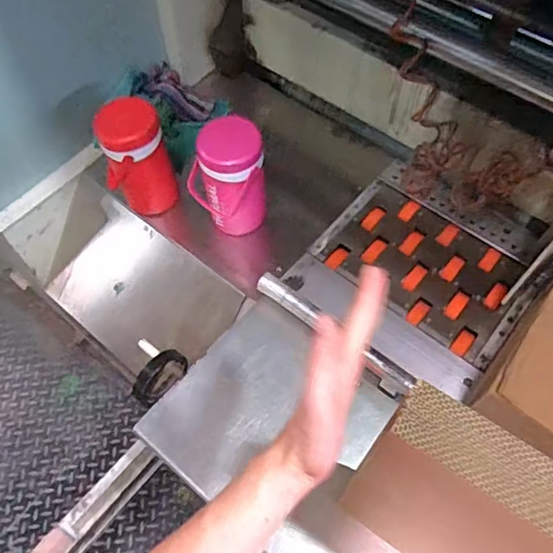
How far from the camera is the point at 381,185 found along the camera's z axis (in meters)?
1.186

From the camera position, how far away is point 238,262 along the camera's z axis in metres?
1.141

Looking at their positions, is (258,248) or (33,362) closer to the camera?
(258,248)

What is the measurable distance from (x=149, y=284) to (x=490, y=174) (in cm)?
74.3

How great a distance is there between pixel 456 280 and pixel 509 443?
0.727m

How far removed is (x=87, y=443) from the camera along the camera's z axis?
4.954 feet

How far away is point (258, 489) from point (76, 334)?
1336 millimetres

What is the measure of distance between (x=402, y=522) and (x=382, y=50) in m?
0.879

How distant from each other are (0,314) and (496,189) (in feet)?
5.064

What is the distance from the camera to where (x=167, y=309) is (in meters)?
1.143

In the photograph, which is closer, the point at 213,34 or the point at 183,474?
the point at 183,474

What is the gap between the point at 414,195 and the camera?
115.2 centimetres

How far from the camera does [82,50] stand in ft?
3.748

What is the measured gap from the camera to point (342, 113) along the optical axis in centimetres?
132.8

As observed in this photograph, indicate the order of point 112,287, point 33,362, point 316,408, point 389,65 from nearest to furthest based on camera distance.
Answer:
point 316,408 < point 389,65 < point 112,287 < point 33,362

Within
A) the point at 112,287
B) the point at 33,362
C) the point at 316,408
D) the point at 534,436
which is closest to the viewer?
the point at 316,408

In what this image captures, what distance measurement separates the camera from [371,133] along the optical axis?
4.264 feet

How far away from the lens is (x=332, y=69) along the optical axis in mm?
1246

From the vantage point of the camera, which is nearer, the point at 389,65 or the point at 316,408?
the point at 316,408

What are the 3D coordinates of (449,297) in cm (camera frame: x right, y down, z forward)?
(34.6, 4.3, 105.2)

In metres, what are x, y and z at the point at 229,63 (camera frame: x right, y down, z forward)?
(-0.125, -0.561, 1.382)

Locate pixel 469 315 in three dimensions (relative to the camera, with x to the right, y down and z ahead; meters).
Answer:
(0.379, 0.076, 1.029)

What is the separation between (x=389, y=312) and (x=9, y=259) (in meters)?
1.668
